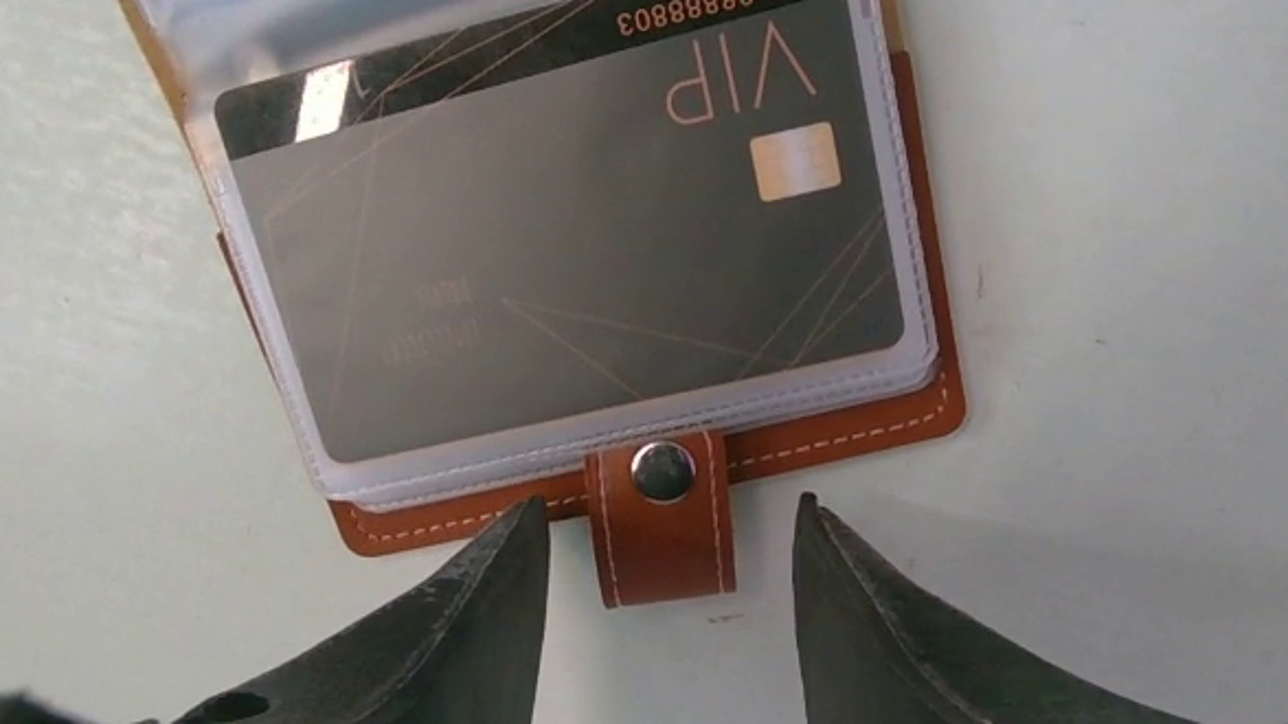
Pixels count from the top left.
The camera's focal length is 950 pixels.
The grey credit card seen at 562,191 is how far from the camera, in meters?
0.13
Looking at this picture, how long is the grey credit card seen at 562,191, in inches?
3
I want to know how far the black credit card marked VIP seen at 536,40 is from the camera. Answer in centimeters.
12
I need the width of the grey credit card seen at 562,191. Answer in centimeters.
5
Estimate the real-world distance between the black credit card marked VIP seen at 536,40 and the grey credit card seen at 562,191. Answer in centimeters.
2
